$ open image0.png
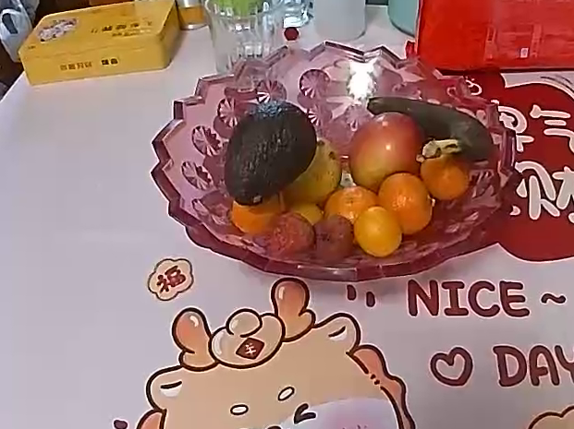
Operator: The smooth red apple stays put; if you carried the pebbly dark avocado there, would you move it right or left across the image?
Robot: right
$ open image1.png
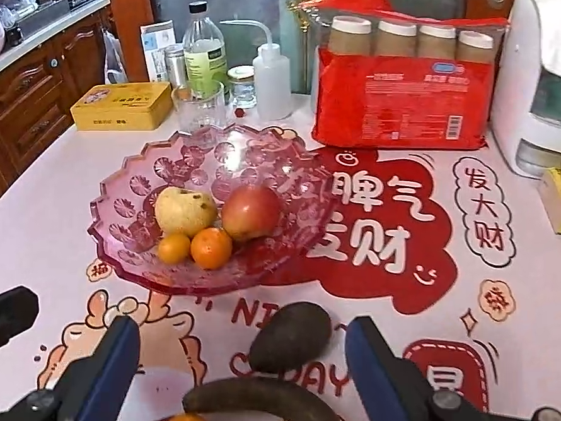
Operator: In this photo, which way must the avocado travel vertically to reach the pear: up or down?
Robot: up
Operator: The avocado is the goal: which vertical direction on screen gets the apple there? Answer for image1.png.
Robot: down
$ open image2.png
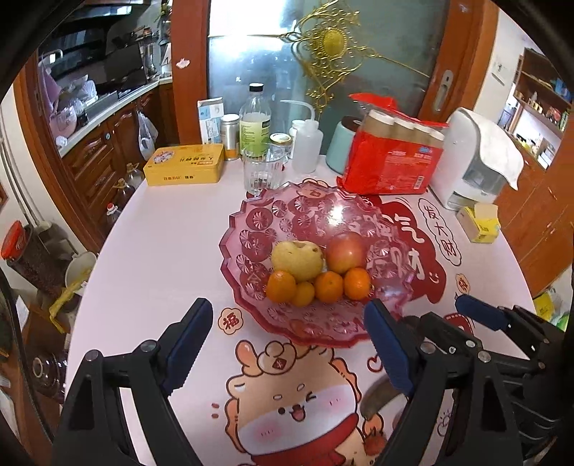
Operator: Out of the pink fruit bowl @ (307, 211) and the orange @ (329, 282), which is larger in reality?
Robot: the pink fruit bowl
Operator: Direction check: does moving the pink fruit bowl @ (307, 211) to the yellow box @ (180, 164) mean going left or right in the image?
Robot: left
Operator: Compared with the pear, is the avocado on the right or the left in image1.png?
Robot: right
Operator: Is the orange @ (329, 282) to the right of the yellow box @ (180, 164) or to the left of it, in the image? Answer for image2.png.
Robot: right
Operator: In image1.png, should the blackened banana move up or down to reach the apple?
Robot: up
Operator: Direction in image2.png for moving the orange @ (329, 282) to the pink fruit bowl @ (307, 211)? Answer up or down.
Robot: up
